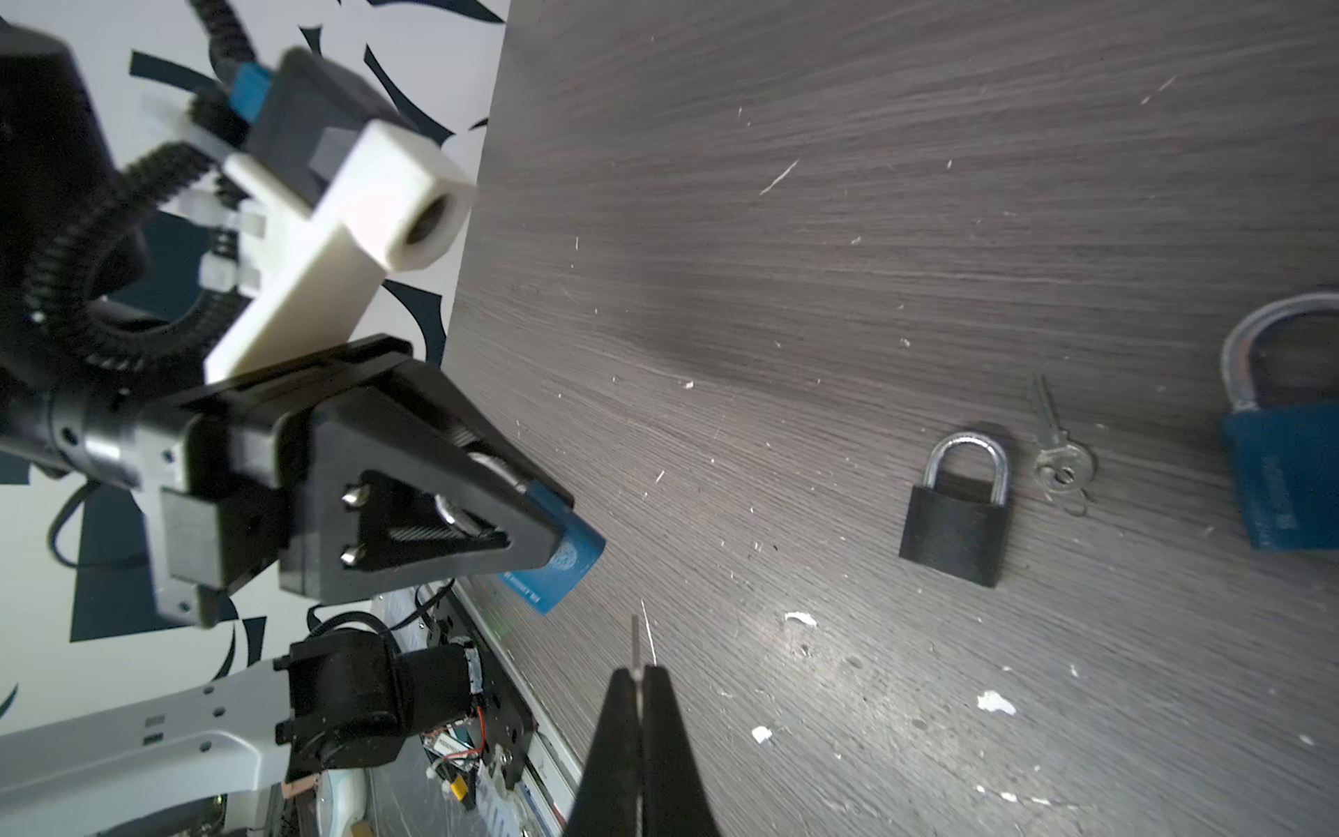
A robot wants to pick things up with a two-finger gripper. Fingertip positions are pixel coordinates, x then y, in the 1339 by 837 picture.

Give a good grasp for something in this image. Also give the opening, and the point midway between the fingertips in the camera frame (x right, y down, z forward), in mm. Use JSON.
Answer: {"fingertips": [[889, 482], [1054, 526]], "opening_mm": 54, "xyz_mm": [125, 28, 180]}

